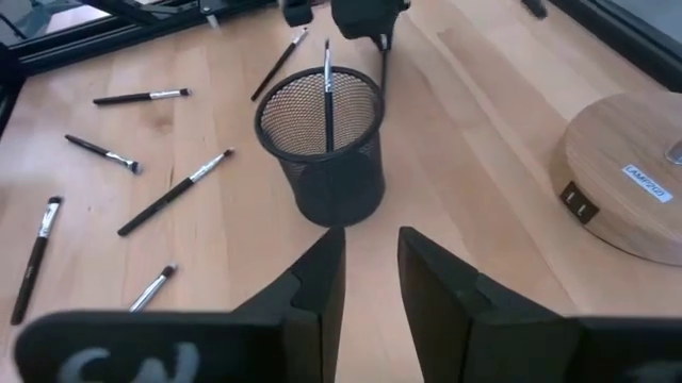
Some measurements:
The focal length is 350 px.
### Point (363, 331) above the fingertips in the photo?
no

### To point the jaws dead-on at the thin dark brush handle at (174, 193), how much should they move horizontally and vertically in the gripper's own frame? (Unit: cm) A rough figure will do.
left 17; down 6

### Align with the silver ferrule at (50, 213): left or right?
left

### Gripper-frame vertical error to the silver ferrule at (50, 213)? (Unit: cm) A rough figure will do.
down 9

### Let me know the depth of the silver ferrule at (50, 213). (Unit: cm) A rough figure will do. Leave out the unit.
35

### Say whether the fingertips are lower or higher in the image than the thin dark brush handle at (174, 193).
lower

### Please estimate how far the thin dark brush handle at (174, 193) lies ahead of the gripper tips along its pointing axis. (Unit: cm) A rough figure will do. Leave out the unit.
22

